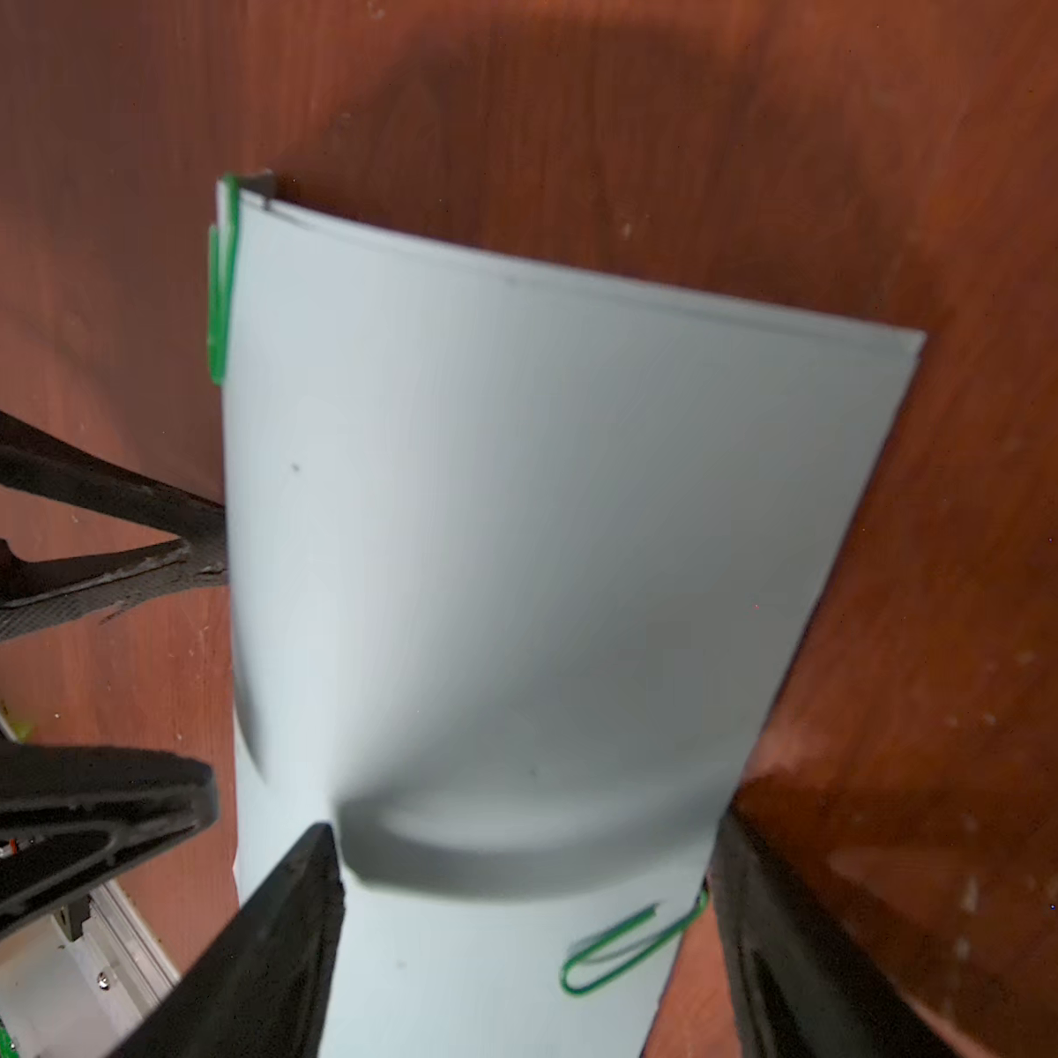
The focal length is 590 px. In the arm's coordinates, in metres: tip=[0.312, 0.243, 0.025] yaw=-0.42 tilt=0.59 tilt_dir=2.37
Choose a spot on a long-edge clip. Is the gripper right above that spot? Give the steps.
Long-edge clip: pixel (631, 949)
Going straight down, the gripper lands at: (556, 831)
Offset right in the picture ~ 0.012 m
Offset up in the picture ~ -0.024 m
Picture right, in the arm's axes = (cos(yaw), sin(yaw)) = (cos(-0.42), sin(-0.42)) = (0.913, -0.408)
Picture up, in the arm's axes = (-sin(yaw), cos(yaw)) = (0.408, 0.913)
Move = offset right * picture right + offset up * picture up = 0.012 * (0.913, -0.408) + (-0.024) * (0.408, 0.913) = (0.001, -0.027) m
Target = tip + move = (0.312, 0.243) + (0.001, -0.027) = (0.313, 0.216) m
Distance to move = sqrt(0.001**2 + (-0.027)**2) = 0.027 m
Lined up (within 0.02 m)? 0.027 >= 0.02, so no
